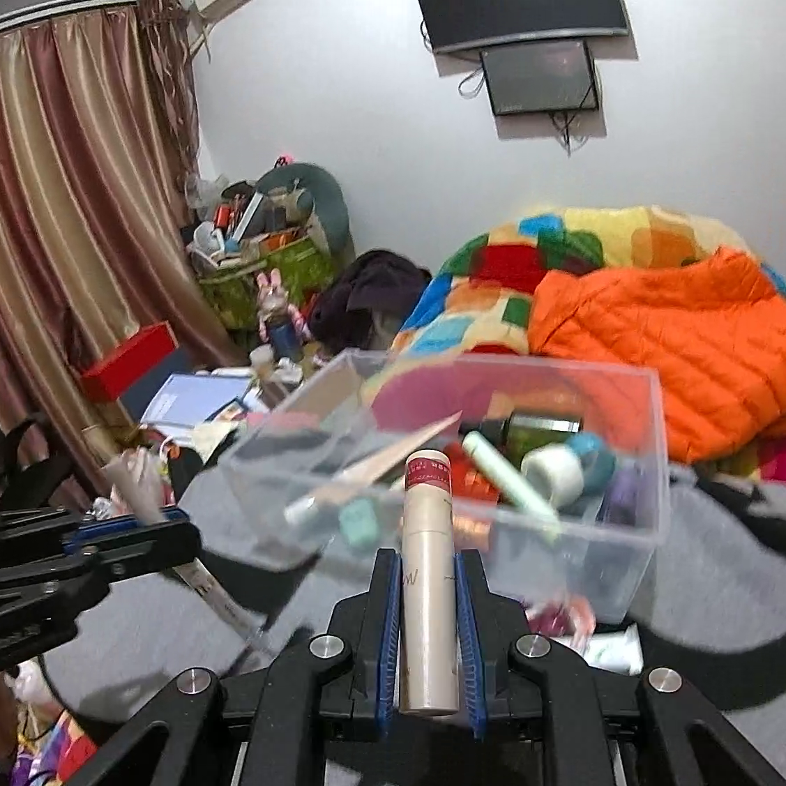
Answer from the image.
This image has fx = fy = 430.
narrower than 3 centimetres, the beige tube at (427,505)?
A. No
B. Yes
B
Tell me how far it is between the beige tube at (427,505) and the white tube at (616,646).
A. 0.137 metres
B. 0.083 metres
A
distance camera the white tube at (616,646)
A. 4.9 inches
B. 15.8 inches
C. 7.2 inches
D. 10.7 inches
C
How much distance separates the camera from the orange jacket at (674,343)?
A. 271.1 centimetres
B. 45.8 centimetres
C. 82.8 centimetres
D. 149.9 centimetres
B
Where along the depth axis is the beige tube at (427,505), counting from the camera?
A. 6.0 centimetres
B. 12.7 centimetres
B
